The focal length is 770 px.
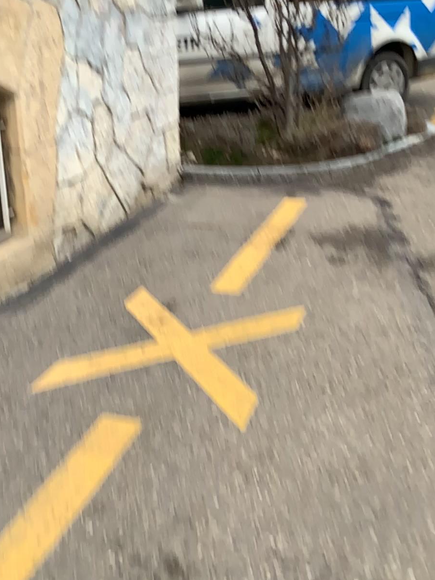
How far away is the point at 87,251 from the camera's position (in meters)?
4.25

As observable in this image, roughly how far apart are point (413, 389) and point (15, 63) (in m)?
2.19

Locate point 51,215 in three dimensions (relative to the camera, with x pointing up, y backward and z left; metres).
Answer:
(0.37, -3.83, 0.84)

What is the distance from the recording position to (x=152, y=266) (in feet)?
13.3

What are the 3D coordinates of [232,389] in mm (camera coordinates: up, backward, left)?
(-348, -2694, -52)

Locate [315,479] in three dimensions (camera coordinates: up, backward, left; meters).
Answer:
(-0.57, -2.32, -0.29)

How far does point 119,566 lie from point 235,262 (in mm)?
2350

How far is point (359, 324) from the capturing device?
3.38m

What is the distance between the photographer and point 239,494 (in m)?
2.25

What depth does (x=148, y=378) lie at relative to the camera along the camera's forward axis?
2862 mm

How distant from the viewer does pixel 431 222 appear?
4815 mm

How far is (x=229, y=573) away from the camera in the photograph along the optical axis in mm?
1940

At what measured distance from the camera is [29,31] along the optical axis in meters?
3.45

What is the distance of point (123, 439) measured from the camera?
250cm

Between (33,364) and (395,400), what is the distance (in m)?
1.37

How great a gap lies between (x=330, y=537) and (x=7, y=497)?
922 millimetres
